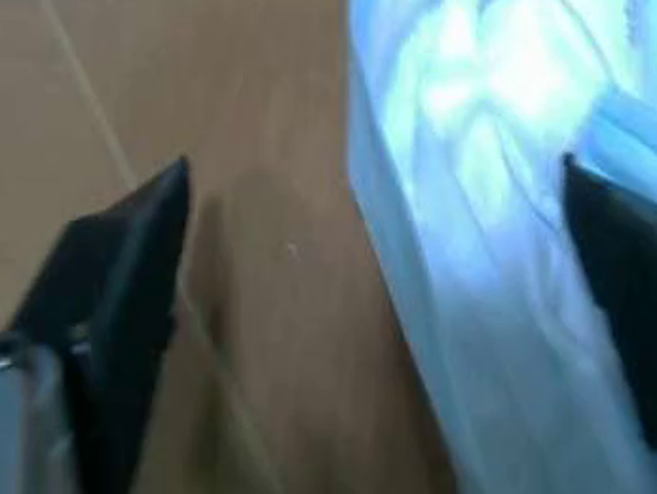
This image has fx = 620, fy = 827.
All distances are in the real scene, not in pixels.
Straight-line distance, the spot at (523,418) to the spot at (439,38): 6.9 cm.
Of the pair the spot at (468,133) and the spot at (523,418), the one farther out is the spot at (468,133).
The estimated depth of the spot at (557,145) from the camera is 13.8 cm.
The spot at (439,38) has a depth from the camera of 14.8 cm.
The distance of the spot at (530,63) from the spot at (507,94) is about 0.8 cm.
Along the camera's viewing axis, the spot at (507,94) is 14.2 cm out.
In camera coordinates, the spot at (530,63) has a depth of 14.3 cm.
